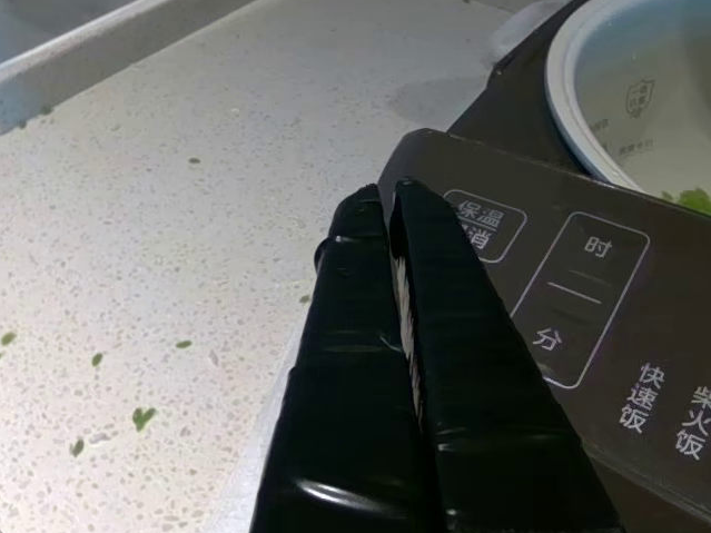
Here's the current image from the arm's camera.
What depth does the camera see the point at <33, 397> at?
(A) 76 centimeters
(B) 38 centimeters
(B) 38 centimeters

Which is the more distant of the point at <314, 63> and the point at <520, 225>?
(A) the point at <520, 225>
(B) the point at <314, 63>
(B) the point at <314, 63>

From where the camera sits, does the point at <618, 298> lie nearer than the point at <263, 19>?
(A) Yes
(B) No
(A) Yes

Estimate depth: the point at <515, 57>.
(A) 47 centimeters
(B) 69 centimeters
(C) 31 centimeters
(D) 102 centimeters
(C) 31 centimeters

